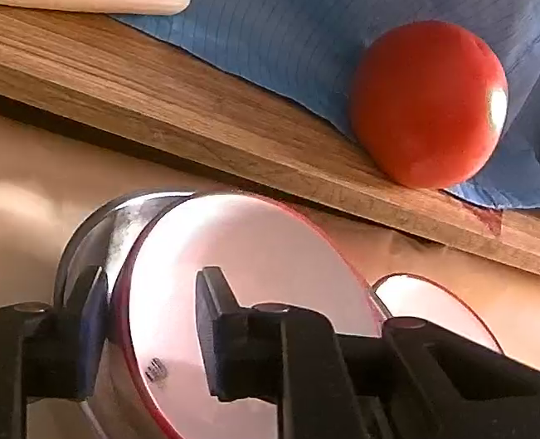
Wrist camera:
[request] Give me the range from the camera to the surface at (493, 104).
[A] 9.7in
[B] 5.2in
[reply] A
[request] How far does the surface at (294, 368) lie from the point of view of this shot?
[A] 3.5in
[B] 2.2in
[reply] A
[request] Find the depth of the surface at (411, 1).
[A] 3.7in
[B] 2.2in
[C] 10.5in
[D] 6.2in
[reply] C
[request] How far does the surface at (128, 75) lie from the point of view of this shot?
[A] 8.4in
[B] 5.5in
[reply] A
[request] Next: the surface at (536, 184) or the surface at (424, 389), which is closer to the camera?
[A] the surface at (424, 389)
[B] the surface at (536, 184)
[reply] A
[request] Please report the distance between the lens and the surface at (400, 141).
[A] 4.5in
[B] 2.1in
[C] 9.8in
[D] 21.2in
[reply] C
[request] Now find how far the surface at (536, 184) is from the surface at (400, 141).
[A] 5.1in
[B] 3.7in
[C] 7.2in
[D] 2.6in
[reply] A
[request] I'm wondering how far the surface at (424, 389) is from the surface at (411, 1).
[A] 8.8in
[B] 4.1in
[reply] A
